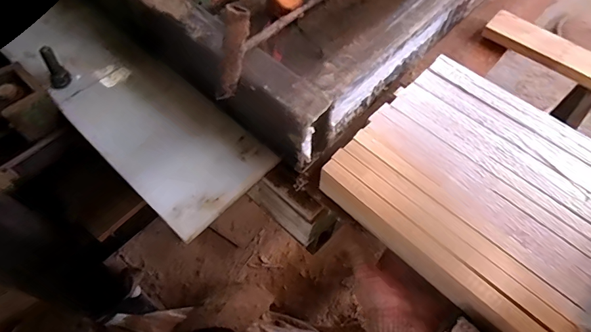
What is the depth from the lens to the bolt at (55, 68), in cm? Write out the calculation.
Opposite edges: (47, 45), (61, 88)
Actual size across the line of sight ≈ 6.4 cm
Size in pixels = √((61 - 47)² + (88 - 45)²) = 45 px
Focal length ≈ 390 px
Depth = focal length × actual size / size in pixels = 390 × 6.4 / 45 = 55.5 cm
